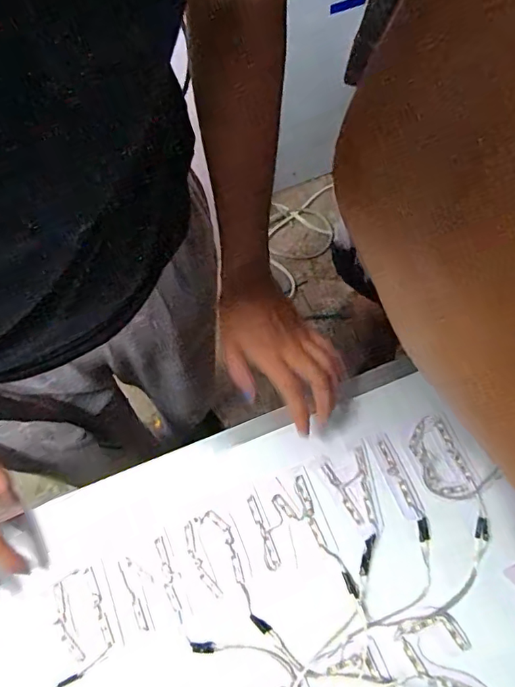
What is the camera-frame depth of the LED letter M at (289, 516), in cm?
46.8
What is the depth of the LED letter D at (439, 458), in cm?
48.2
